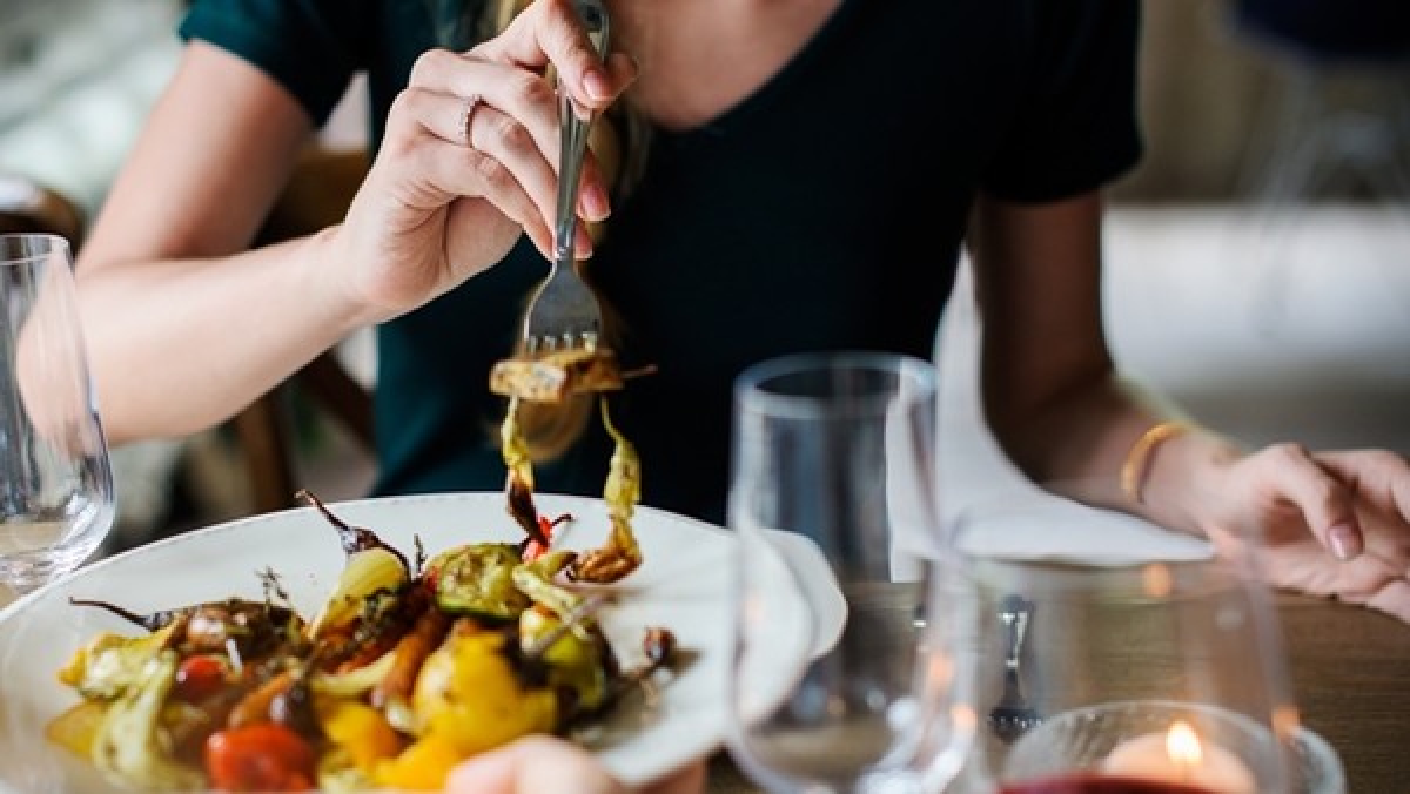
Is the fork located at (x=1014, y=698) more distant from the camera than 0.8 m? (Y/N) Y
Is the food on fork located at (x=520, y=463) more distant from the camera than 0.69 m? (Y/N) Y
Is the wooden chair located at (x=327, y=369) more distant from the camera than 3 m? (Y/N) N
